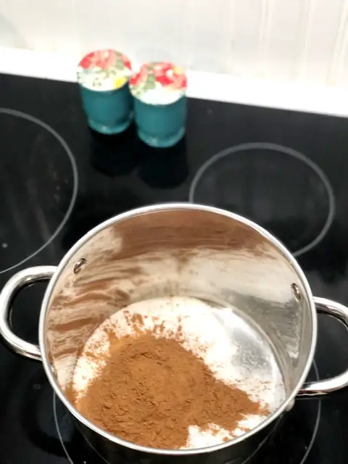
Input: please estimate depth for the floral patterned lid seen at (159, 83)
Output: 37.3 inches
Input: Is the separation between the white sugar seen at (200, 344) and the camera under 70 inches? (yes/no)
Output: Yes
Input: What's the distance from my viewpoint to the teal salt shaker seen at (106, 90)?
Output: 37.3 inches
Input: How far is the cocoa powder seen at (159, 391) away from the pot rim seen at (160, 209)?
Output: 6.5 inches
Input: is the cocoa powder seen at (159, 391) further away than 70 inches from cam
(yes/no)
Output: No
